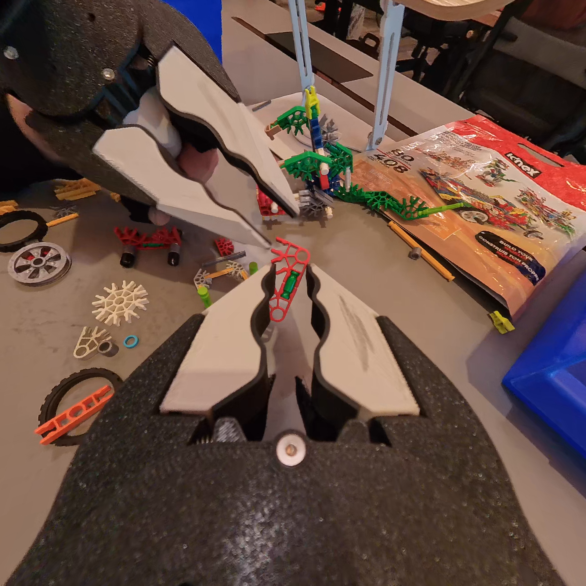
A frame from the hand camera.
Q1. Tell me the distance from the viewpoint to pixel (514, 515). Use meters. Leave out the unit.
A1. 0.046

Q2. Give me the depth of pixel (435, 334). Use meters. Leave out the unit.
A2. 0.210

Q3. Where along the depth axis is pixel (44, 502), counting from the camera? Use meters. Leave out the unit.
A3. 0.134

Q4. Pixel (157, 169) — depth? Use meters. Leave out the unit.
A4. 0.130

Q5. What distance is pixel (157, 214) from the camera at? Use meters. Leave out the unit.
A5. 0.162

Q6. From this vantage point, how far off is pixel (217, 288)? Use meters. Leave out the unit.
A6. 0.213

